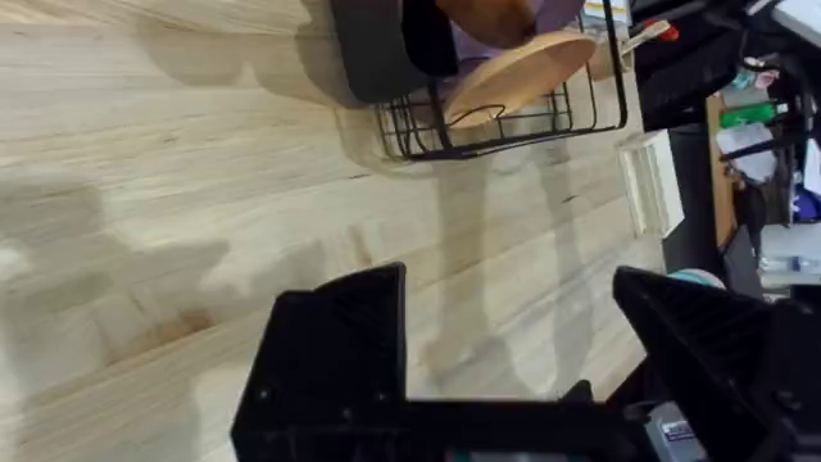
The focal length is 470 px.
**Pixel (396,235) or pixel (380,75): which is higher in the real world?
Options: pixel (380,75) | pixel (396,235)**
pixel (380,75)

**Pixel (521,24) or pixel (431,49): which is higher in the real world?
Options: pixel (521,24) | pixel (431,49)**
pixel (521,24)

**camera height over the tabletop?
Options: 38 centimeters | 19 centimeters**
38 centimeters

